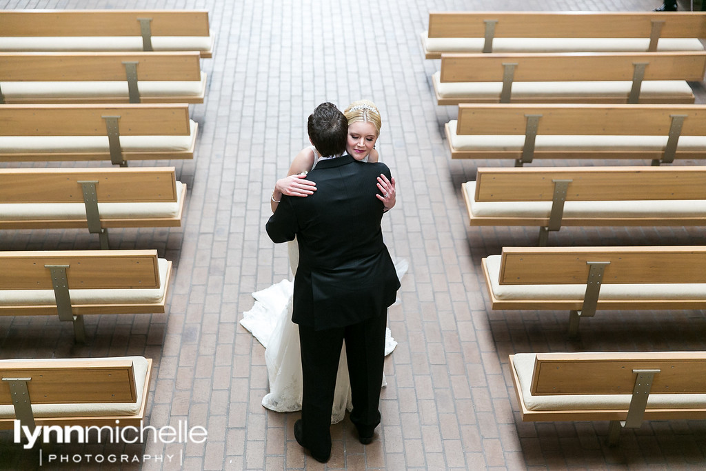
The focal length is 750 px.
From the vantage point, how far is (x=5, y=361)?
437cm

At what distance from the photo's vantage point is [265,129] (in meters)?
8.00

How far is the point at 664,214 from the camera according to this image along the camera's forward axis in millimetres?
6156

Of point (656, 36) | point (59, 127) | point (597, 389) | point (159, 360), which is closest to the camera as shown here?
point (597, 389)

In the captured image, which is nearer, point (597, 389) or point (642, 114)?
point (597, 389)

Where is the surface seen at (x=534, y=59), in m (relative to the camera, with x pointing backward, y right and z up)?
(-7.63, 1.86, 1.80)

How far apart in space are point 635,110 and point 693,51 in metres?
2.33

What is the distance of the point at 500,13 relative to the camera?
28.1ft

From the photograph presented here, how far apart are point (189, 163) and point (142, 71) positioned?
106cm

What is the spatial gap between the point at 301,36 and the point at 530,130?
4.18m

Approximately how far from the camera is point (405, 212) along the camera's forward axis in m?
6.89

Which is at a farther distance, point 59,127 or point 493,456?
point 59,127

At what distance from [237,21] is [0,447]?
7016 millimetres

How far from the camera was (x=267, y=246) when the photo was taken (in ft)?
21.1

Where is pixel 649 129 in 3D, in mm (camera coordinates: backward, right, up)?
(-6926, 2750, 984)

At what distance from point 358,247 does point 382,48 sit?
619cm

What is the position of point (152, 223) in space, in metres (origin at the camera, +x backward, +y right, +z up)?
(-6.01, -1.61, 0.10)

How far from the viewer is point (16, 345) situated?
5449mm

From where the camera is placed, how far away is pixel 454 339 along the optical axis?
562 centimetres

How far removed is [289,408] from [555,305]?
2.03m

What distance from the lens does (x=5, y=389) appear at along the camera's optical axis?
429 centimetres

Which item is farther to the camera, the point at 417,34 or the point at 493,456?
the point at 417,34

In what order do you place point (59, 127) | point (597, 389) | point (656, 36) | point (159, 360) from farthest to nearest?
point (656, 36)
point (59, 127)
point (159, 360)
point (597, 389)
